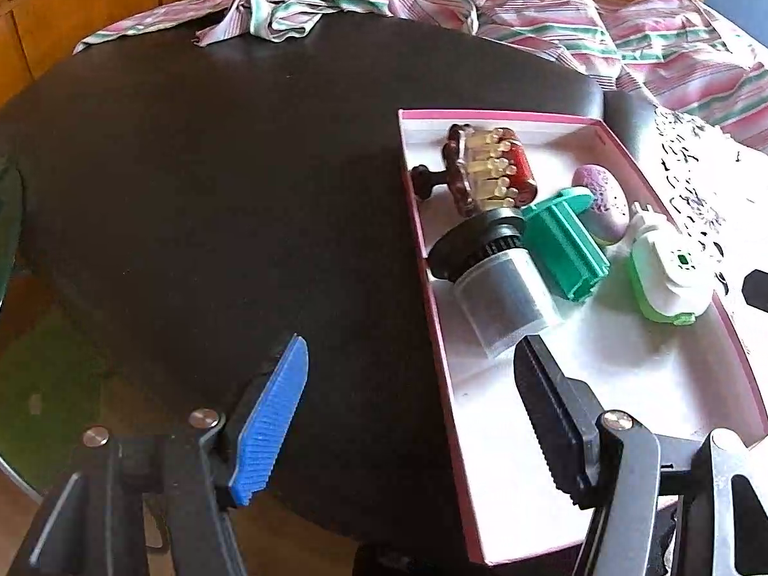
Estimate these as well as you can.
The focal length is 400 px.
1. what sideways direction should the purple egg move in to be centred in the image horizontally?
Left.
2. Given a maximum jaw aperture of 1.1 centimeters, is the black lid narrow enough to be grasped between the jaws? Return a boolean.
False
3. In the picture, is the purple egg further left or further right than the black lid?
Right.
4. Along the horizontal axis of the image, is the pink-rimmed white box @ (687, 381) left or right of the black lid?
Right.
